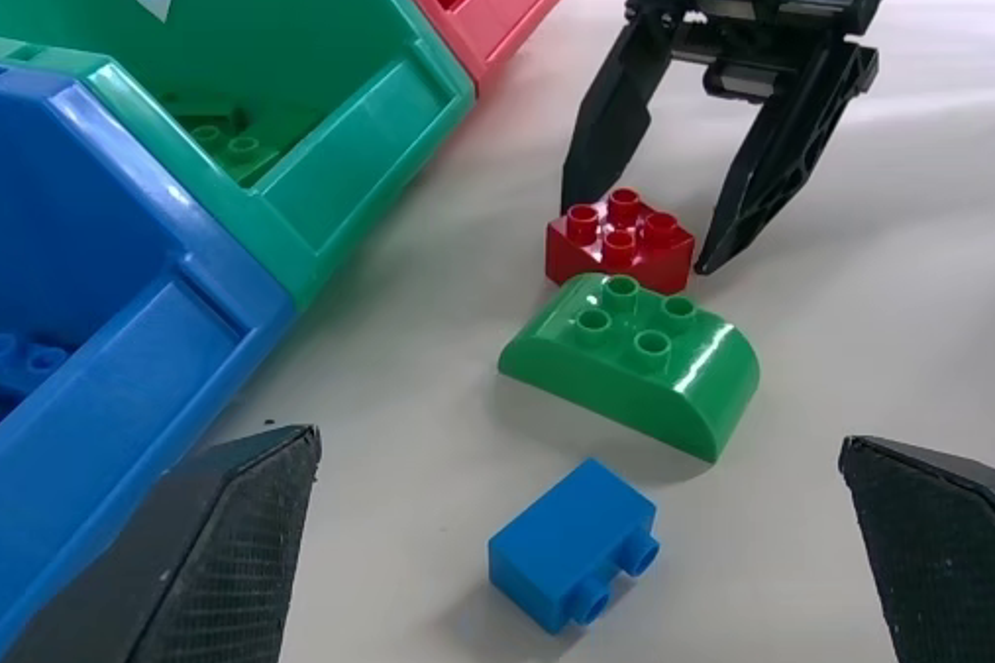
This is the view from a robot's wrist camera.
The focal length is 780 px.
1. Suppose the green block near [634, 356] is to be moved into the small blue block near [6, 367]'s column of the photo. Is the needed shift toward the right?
No.
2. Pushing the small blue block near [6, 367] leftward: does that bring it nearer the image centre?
No.
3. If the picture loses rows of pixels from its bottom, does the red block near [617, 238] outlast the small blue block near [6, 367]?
Yes.
